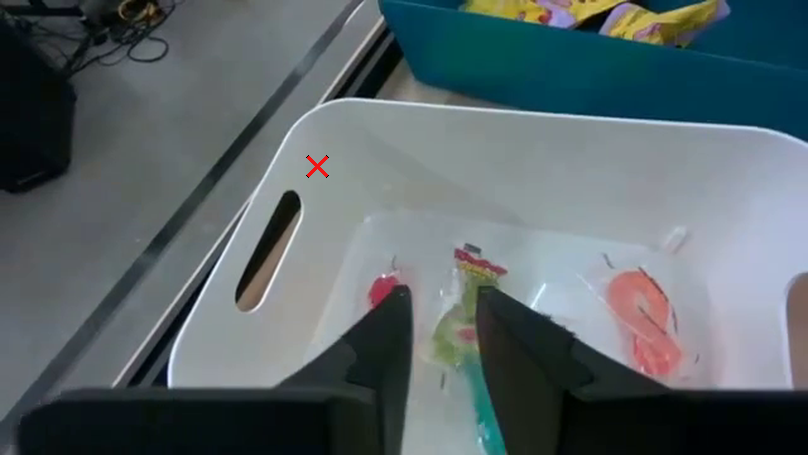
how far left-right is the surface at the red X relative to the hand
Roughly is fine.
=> 5 centimeters left
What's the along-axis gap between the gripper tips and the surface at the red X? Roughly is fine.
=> 9 centimeters
